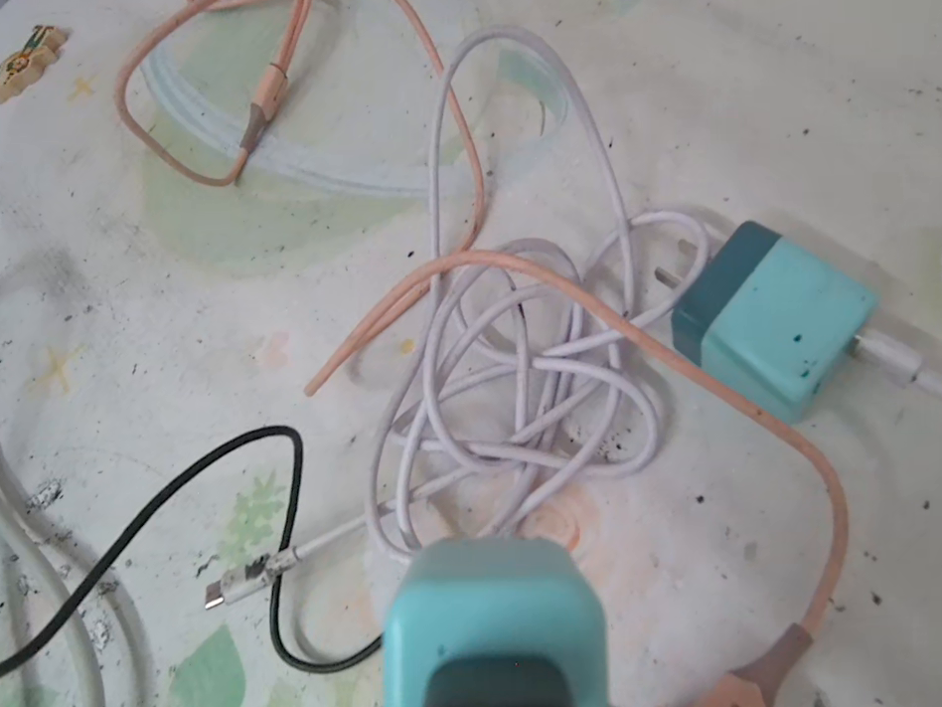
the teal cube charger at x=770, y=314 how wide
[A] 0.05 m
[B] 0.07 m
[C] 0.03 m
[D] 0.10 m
[A] 0.05 m

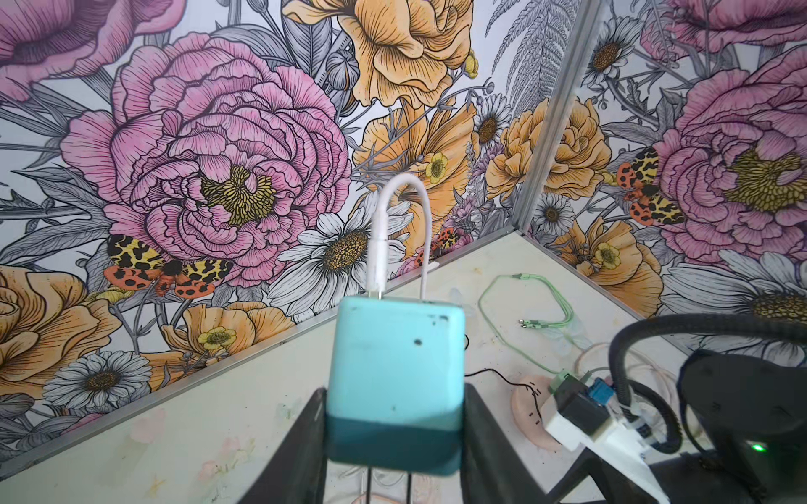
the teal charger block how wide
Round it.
0.04 m.

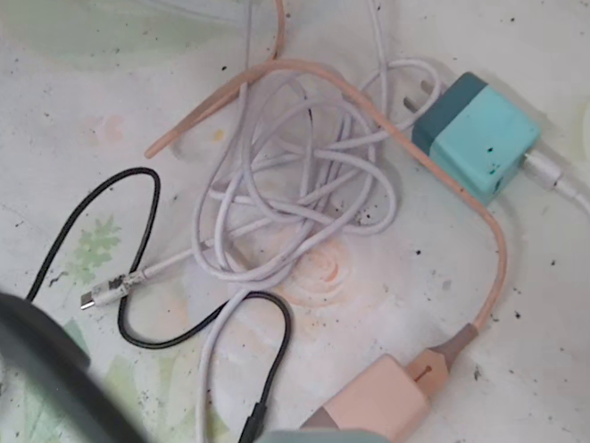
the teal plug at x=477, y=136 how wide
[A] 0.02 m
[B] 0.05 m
[B] 0.05 m

